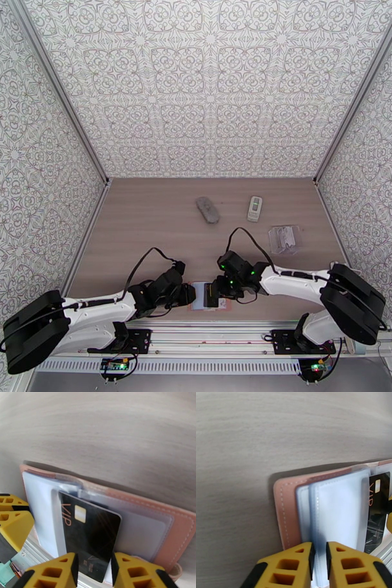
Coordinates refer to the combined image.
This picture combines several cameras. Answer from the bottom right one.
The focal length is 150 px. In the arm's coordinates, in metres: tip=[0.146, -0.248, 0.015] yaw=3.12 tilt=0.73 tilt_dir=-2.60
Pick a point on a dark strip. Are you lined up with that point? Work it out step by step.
Dark strip: pixel (377, 504)
Where the gripper would land if lowered straight down: (318, 549)
Gap right in the picture ≈ 0.068 m
Gap up in the picture ≈ 0.019 m
Picture right, in the arm's axes = (cos(yaw), sin(yaw)) = (cos(3.12), sin(3.12)) = (-1.000, 0.022)
Picture up, in the arm's axes = (-sin(yaw), cos(yaw)) = (-0.022, -1.000)
Move = gap right × picture right + gap up × picture up = 0.068 × (-1.000, 0.022) + 0.019 × (-0.022, -1.000) = (-0.068, -0.018) m
New position = tip + move = (0.146, -0.248) + (-0.068, -0.018) = (0.078, -0.266) m
Length of the move = √((-0.068)² + (-0.018)²) = 0.070 m
Lined up (within 0.02 m)? 0.070 ≥ 0.02, so no
